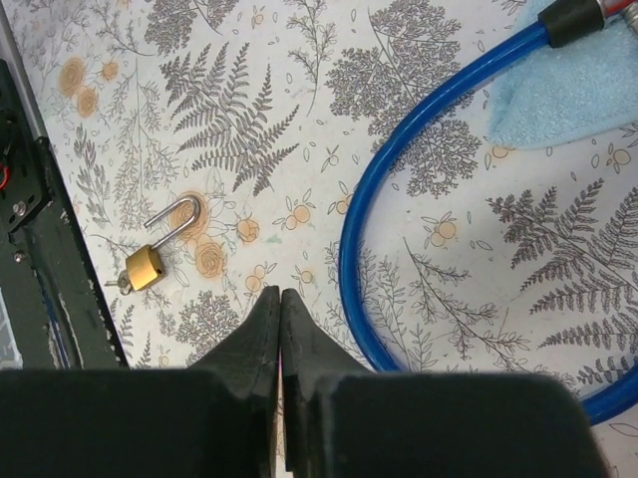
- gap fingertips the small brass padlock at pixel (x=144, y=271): 8.7 inches
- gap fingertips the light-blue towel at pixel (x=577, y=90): 7.3 inches
